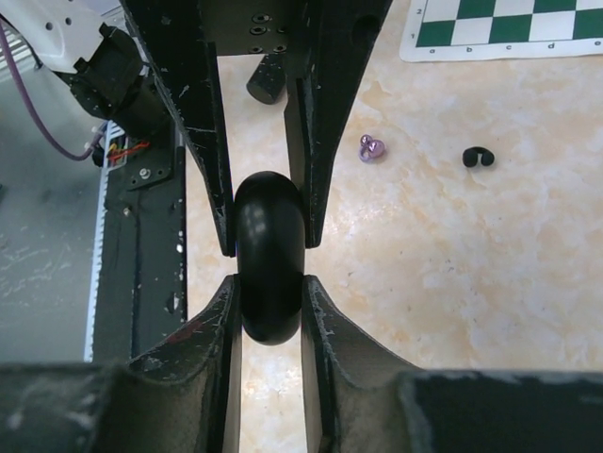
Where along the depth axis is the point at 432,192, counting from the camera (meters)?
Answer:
0.389 m.
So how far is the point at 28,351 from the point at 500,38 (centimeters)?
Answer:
It's about 63.7 cm.
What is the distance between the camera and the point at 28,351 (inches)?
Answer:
I'd say 18.5 in.
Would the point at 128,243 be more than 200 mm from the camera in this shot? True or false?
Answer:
True.
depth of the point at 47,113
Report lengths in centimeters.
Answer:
Approximately 65.4 cm.
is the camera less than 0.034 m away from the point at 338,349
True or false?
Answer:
False.
